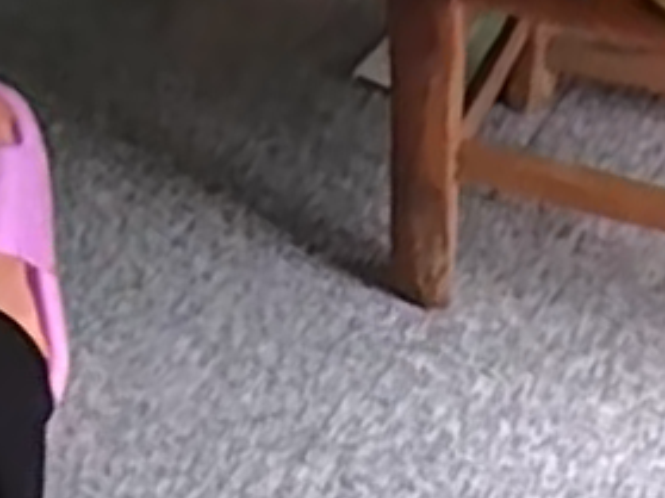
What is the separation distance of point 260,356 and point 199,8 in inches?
18.45

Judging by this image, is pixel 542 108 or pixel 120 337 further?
pixel 542 108

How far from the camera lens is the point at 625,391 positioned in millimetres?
985

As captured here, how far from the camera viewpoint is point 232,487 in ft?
3.114

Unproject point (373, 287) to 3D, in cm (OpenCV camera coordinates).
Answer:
(3.0, 2.9, 107.0)

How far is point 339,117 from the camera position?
1.221m

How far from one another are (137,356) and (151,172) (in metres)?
0.191

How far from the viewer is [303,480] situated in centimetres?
95.2

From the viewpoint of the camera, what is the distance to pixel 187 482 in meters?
0.954

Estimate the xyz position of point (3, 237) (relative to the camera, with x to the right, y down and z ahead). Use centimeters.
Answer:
(-21.2, -0.7, 95.8)

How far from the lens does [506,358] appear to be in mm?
1013

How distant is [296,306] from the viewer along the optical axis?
1060 millimetres

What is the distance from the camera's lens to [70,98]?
124.9cm

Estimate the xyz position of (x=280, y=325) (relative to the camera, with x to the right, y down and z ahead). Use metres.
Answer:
(-0.038, 0.056, 1.048)

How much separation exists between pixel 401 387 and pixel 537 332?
0.364 feet

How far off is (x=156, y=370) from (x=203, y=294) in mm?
76

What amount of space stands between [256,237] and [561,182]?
27.6 centimetres

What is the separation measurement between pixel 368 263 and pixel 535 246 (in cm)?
12.9

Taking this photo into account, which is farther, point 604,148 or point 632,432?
point 604,148

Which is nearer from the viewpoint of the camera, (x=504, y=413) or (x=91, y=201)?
(x=504, y=413)

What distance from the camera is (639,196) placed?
0.913 m

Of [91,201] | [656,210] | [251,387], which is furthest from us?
[91,201]

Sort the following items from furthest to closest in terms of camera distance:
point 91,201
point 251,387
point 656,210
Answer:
point 91,201, point 251,387, point 656,210
